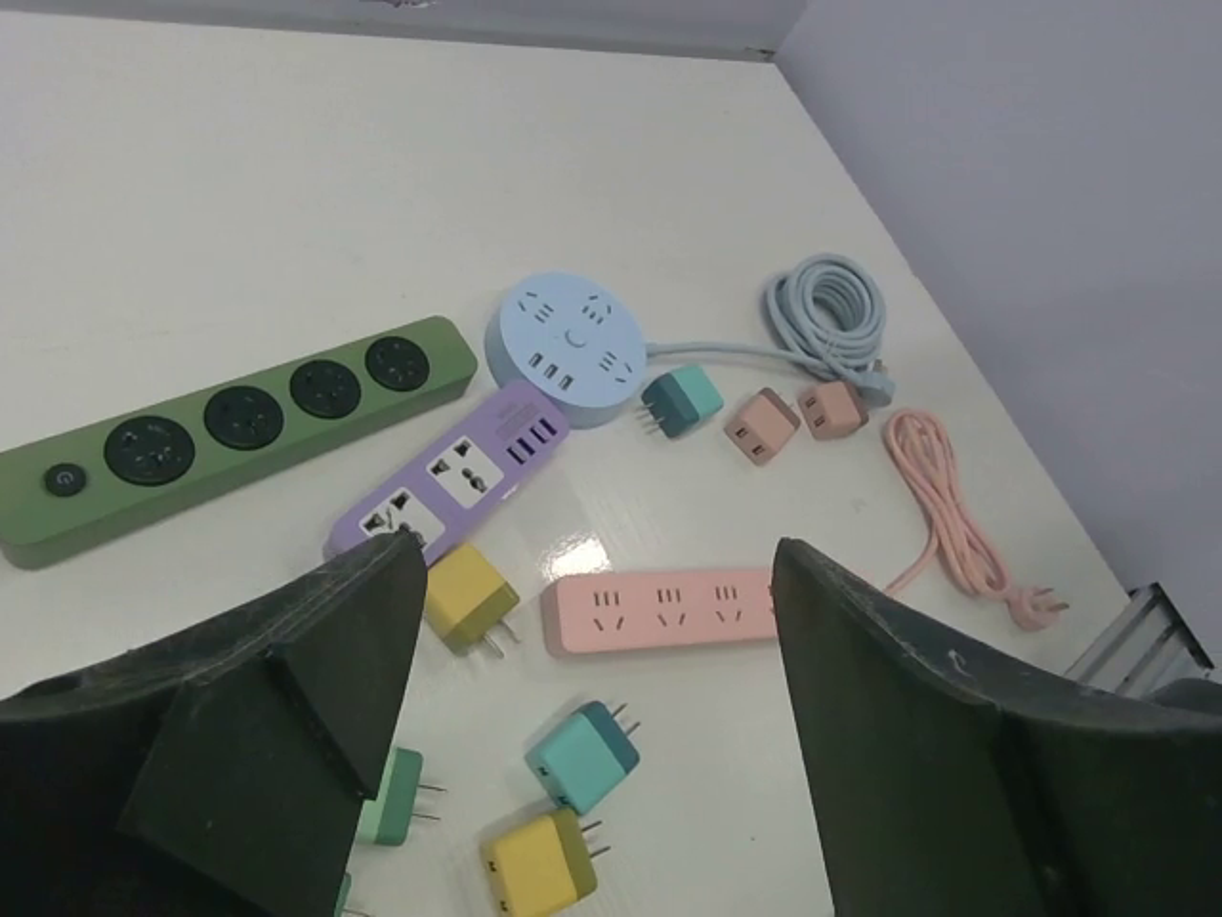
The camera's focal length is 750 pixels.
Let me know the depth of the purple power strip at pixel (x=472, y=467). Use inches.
About 16.6 inches.

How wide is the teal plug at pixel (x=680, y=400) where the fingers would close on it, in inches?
About 1.9 inches.

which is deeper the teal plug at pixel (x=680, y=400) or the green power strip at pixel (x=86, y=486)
The teal plug.

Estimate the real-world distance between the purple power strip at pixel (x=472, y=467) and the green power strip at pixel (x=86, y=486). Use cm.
About 18.1 centimetres.

